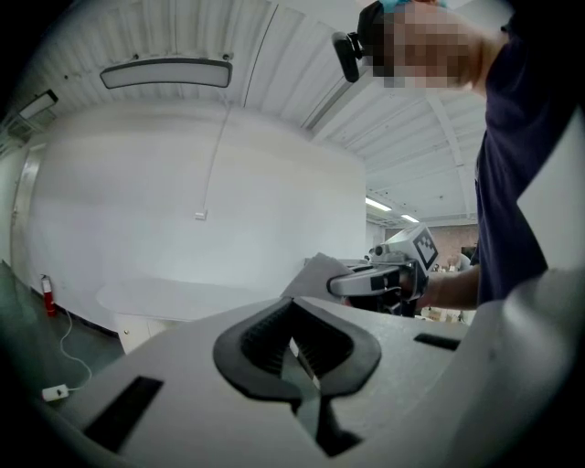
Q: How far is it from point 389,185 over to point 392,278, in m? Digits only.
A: 2.919
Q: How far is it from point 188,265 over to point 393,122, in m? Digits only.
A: 2.449
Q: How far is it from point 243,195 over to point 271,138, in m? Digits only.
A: 0.681
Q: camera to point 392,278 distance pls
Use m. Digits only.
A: 0.158
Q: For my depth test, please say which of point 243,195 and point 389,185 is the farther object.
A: point 389,185
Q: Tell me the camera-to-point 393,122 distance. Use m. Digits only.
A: 1.054
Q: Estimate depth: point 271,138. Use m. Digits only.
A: 1.247
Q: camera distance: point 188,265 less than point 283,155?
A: Yep.
